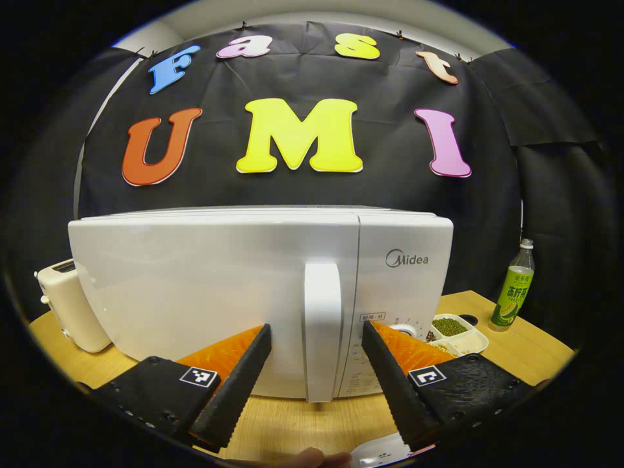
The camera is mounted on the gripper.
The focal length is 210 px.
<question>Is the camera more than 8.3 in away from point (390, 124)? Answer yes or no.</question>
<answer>yes</answer>
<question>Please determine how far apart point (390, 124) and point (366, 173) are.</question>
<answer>approximately 20.1 cm</answer>
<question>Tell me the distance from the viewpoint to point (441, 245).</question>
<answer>approximately 12.3 cm</answer>
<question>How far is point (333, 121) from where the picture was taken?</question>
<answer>approximately 49.7 cm</answer>
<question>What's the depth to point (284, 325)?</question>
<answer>approximately 13.1 cm</answer>
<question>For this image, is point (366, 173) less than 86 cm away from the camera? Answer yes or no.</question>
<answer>yes</answer>
